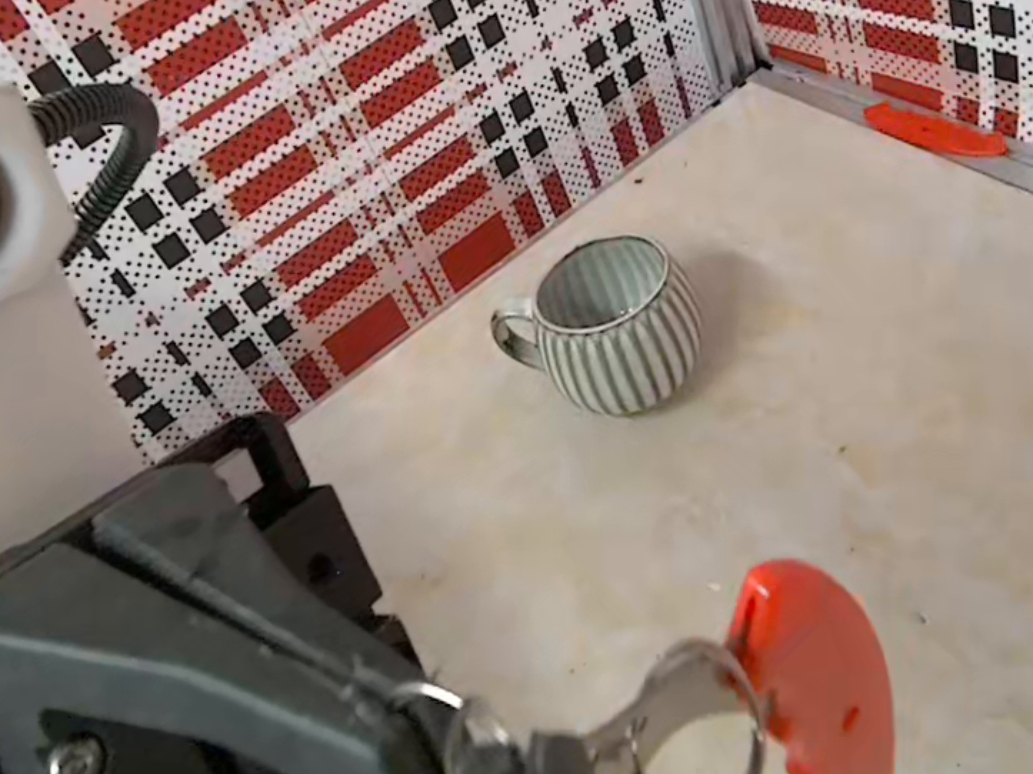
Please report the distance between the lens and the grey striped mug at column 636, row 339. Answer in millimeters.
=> Somewhere near 552 mm.
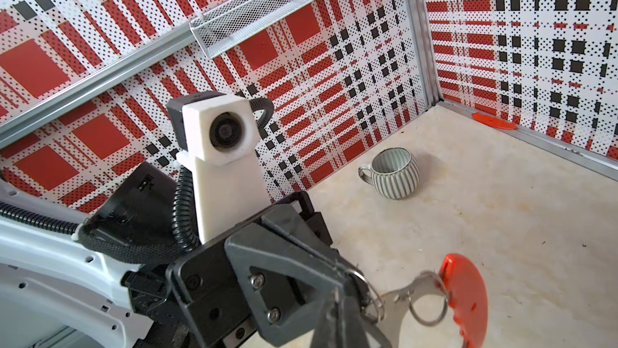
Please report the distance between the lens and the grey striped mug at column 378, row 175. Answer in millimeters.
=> Somewhere near 564 mm.
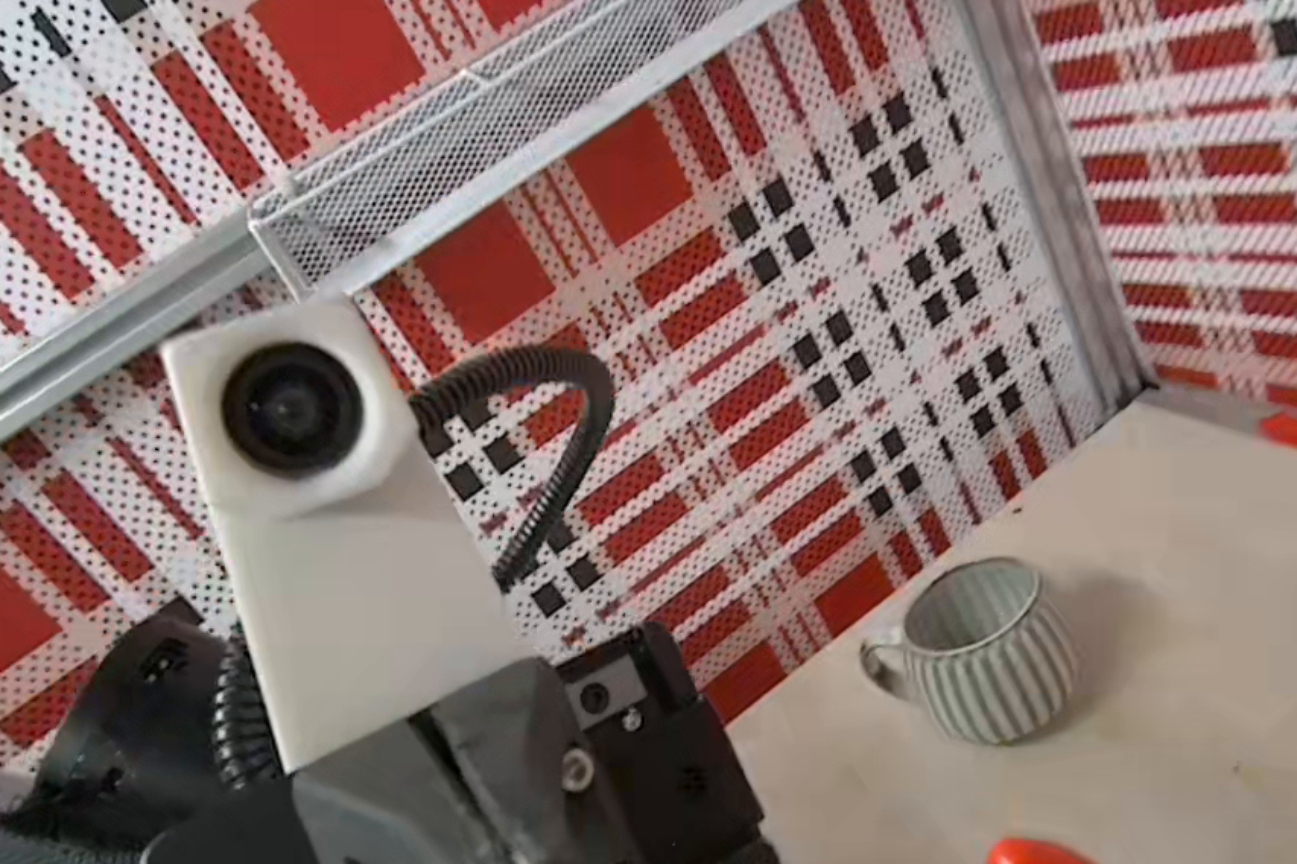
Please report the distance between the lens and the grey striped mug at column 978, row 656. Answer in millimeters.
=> Somewhere near 561 mm.
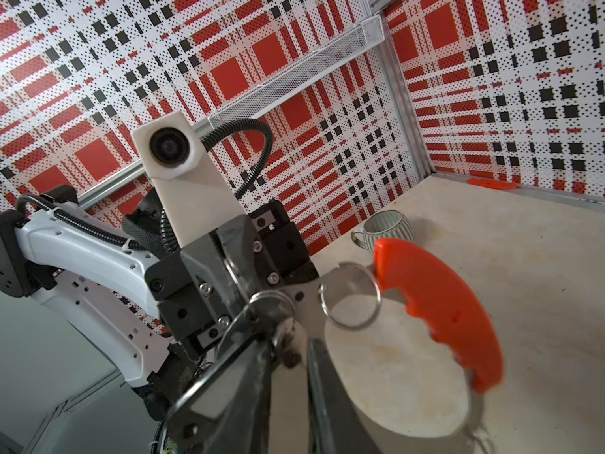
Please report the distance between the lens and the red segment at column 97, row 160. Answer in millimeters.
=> Somewhere near 628 mm.
